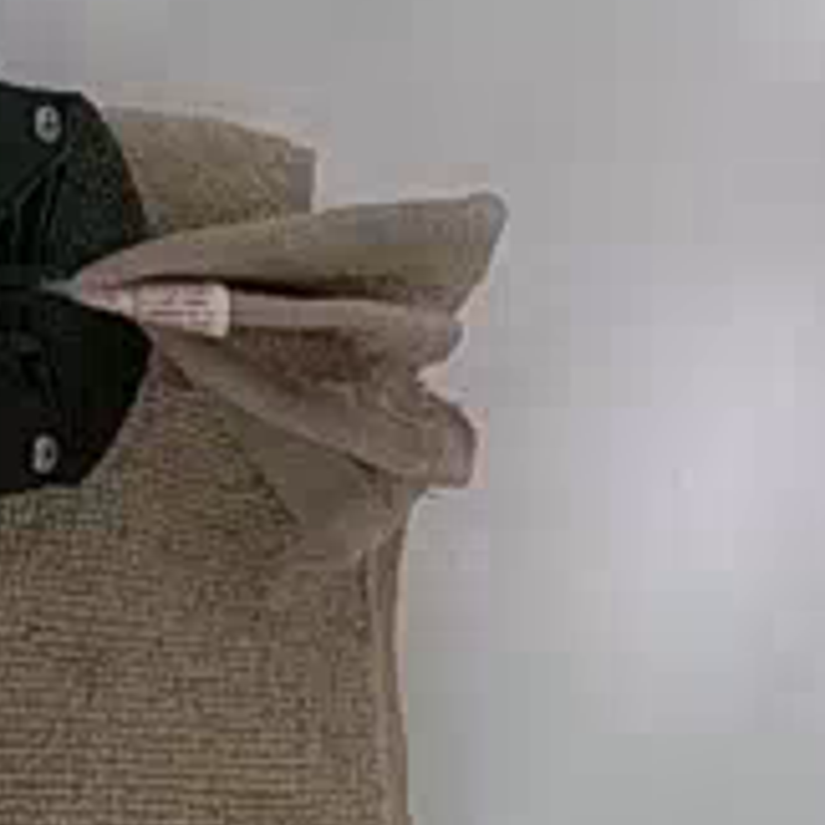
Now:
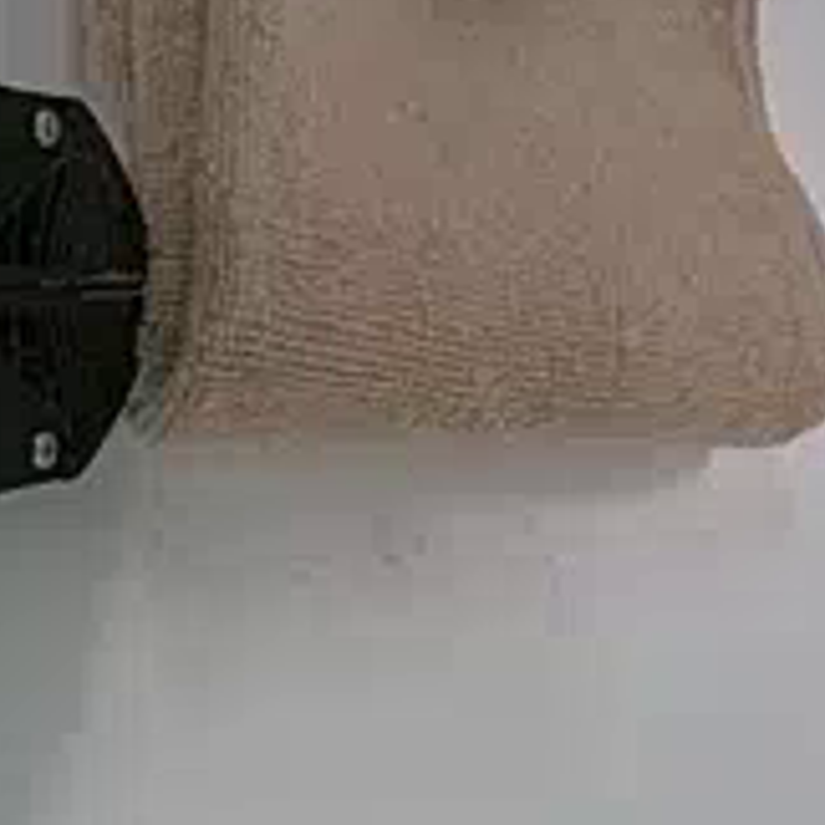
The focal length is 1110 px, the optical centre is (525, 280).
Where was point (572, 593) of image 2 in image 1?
out of view
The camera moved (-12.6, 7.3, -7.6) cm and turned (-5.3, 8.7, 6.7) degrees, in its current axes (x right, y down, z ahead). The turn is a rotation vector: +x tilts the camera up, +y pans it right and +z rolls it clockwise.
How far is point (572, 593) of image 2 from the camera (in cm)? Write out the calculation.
In image 1: out of view, so can't triangulate
Estimated depth ≈ 26.5 cm
